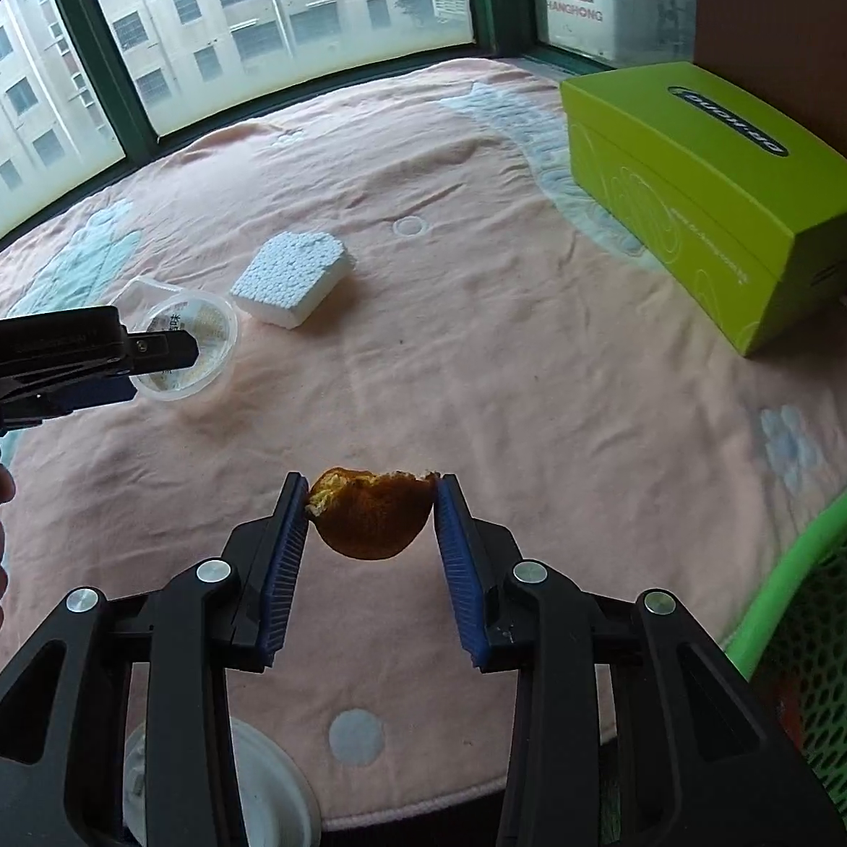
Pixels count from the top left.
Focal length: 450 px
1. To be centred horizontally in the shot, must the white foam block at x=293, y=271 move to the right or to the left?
right
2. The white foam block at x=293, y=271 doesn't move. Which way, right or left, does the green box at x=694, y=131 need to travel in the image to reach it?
left
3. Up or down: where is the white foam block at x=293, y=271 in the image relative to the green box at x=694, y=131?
down
